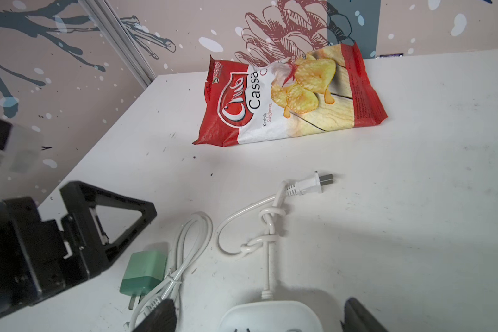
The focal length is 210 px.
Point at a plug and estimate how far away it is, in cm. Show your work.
Pixel: (309, 185)
Endpoints: (290, 185), (333, 180)
Apparent span = sqrt((333 - 290)^2 + (185 - 180)^2) = 43 px
Physical span ≈ 5.1 cm
Depth = focal length * physical span / apparent span = 210 * 5.1 / 43 = 24.9 cm
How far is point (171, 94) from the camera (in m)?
0.546
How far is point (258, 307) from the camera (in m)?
0.194
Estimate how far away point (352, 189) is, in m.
0.262
